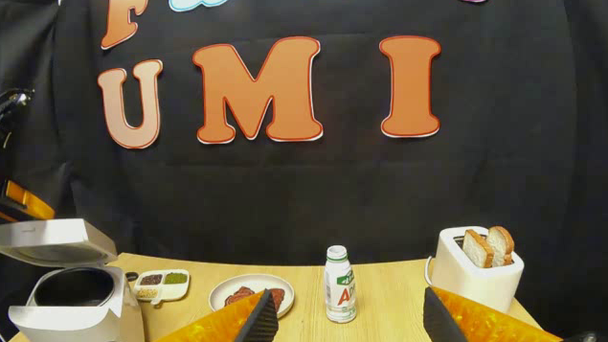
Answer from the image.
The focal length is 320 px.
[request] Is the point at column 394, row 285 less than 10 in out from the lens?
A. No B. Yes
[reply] A
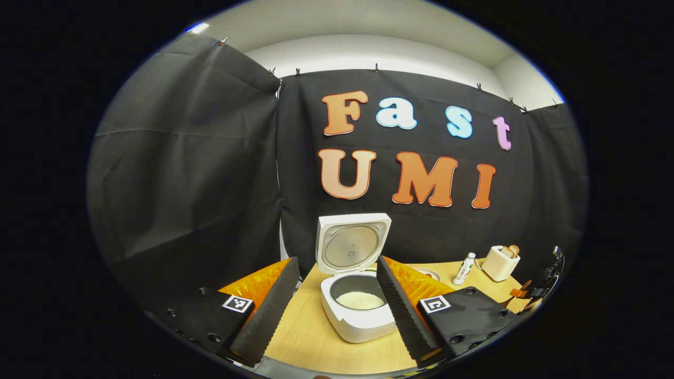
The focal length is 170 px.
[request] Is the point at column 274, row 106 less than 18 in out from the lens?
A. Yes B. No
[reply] B
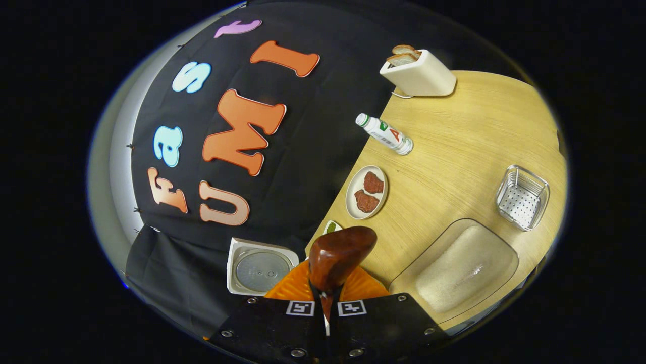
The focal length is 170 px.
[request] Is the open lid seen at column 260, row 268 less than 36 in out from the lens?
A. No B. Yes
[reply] B
